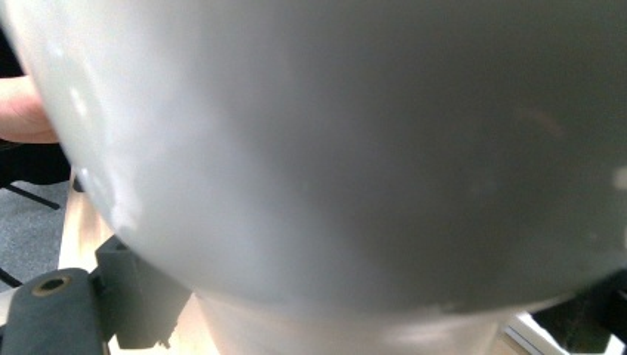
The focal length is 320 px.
Question: At what distance from the camera does the point at <53, 249> appear?
(a) 1.2 m (b) 0.8 m (c) 2.0 m
Answer: a

Question: Give me the depth of the point at <58, 203>.
(a) 0.8 m (b) 1.4 m
Answer: b

Question: Quick check: how far is the point at <142, 335> from the point at <58, 203>?
(a) 1.0 m (b) 1.7 m
Answer: b

Question: Which is the closer of the two, the point at <36, 231> or the point at <142, 335>?
(a) the point at <36, 231> (b) the point at <142, 335>
Answer: b

